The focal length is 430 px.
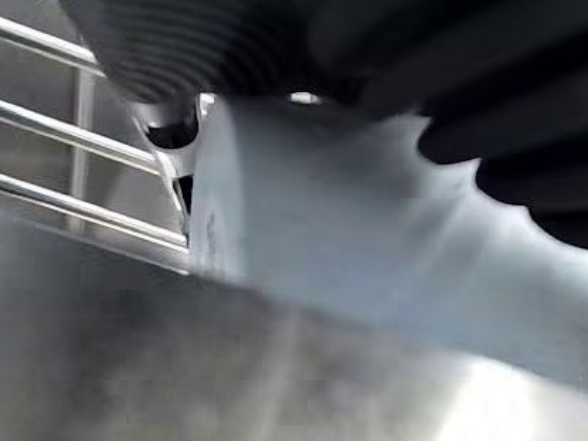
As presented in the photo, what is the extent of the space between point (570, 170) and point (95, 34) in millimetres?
89

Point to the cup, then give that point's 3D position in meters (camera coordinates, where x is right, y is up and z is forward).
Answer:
(322, 238), at (0.005, -0.003, 0.078)

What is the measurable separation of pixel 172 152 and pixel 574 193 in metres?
0.091

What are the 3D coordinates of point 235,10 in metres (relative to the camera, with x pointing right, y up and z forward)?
(-0.009, 0.035, 0.078)

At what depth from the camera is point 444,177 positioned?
8.9 centimetres

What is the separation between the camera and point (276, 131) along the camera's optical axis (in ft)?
0.287

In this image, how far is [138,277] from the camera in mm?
63

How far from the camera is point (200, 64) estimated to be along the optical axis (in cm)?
8.8

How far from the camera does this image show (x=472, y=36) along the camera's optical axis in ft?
0.197

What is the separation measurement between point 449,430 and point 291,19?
6.9 centimetres

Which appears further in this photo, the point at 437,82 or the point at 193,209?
the point at 193,209

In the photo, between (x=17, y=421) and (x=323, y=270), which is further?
(x=323, y=270)

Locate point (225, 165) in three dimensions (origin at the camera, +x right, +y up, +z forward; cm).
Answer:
(-1.3, 1.1, 8.6)

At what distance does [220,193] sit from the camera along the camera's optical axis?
0.285 ft

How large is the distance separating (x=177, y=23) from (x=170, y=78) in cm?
1.2

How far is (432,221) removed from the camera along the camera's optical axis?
0.083 metres

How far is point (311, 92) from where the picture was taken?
3.22 inches
